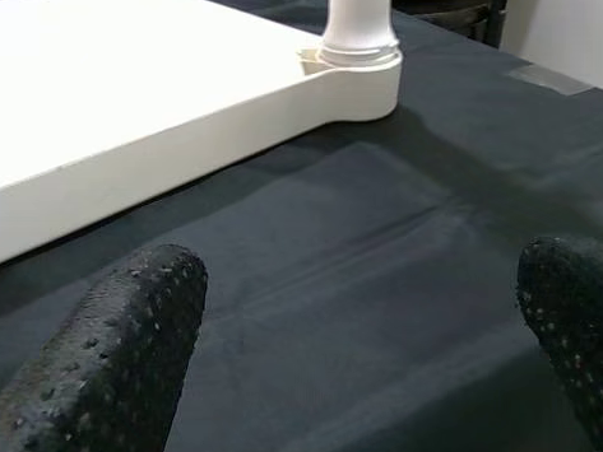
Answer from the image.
If you stretched a string from the surface at x=499, y=185 straight to the surface at x=366, y=15, how long would it be in cm? Digits only. 13.5
Which of the surface at x=366, y=15 and the surface at x=103, y=167 is the camera farther from? surface at x=366, y=15
In this picture, how far from the camera is the surface at x=202, y=436 in cm? Digits only. 18.4
How do the surface at x=504, y=404 and the surface at x=198, y=209 compare, which is closer to the camera? surface at x=504, y=404
Where along the depth axis is the surface at x=499, y=185, counting from the camera in cm? Digits only. 30.4
What is the distance between the camera and the surface at x=233, y=103 in cm? Digits only. 29.7
how far apart the surface at x=202, y=436 and the surface at x=103, y=167
I need it in cm. Digits only. 14.6
